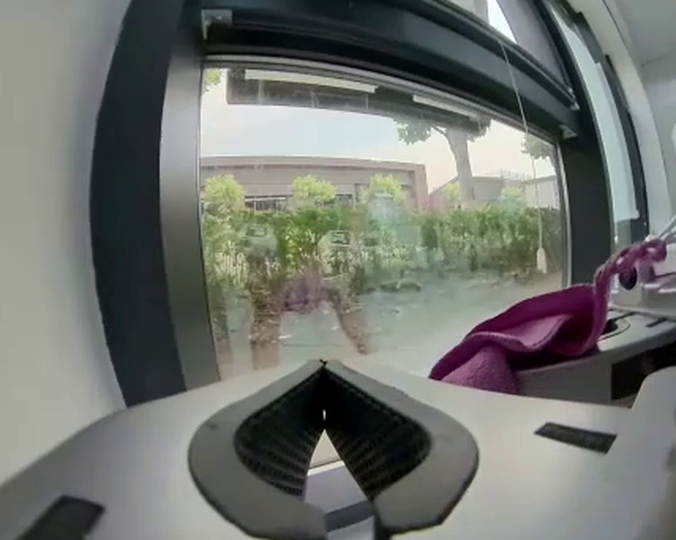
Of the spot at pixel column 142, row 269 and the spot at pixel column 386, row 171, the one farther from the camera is the spot at pixel column 386, row 171.
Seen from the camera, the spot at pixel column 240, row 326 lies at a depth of 27 cm.
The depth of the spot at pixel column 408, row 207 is 34 cm.
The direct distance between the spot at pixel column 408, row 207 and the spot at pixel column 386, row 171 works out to 6 cm.
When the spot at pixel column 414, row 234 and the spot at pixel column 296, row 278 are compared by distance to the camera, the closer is the spot at pixel column 296, row 278.
